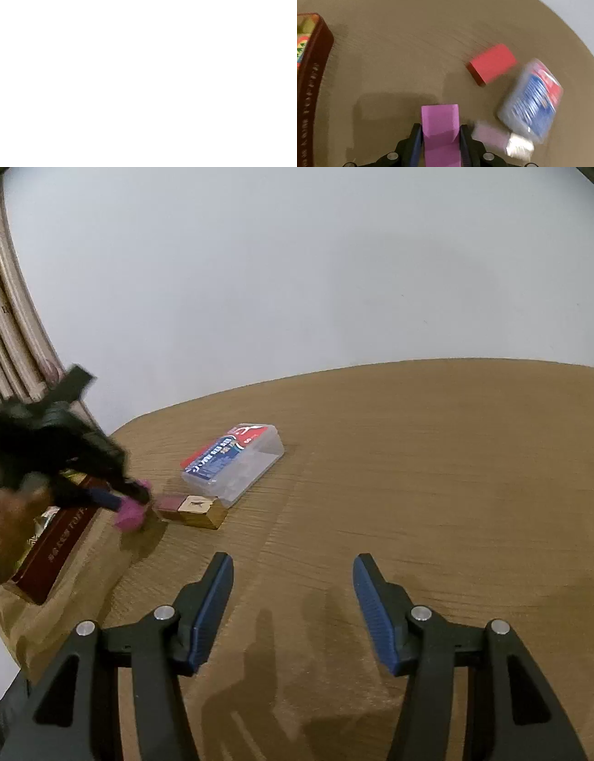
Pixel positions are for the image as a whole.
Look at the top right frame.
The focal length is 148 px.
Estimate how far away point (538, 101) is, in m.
0.15
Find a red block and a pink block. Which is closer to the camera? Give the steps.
Red block: pixel (492, 63), depth ≈ 16.9 cm
Pink block: pixel (441, 139), depth ≈ 11.5 cm
Compare the depths: 11.5 < 16.9
Answer: pink block
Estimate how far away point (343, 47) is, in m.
0.16
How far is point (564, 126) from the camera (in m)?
0.19
